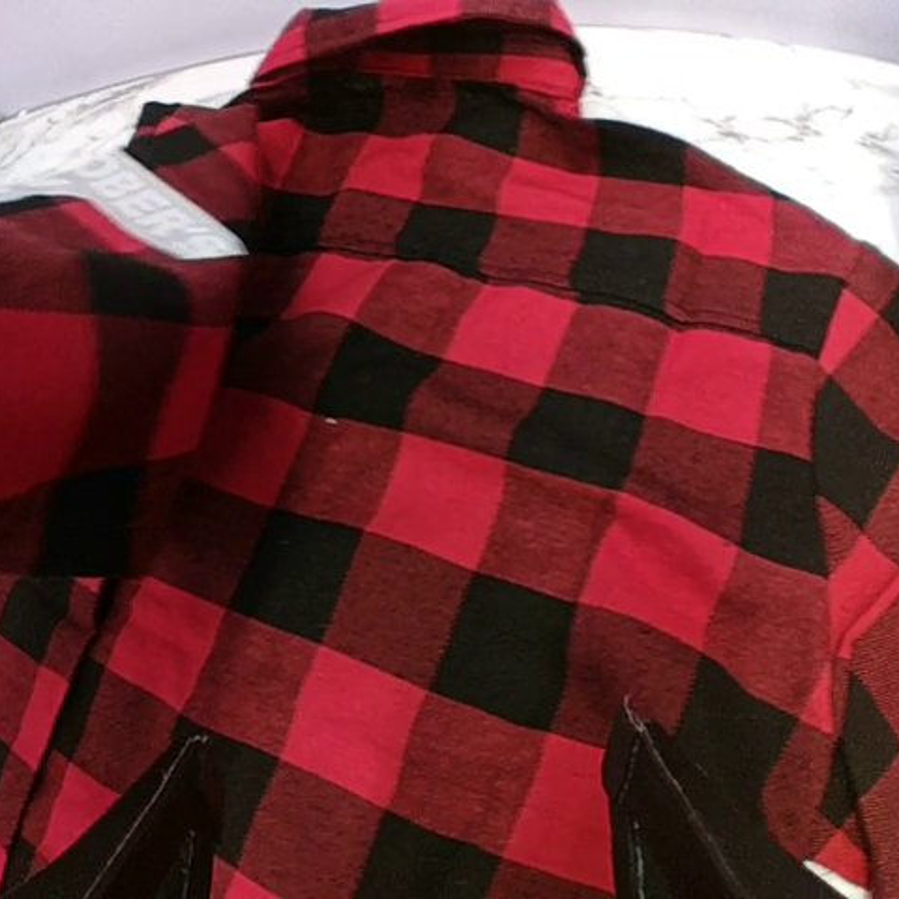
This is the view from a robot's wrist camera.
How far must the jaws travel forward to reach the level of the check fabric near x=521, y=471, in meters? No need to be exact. 0.12
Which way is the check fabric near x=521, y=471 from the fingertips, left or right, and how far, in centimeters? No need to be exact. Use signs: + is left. -4
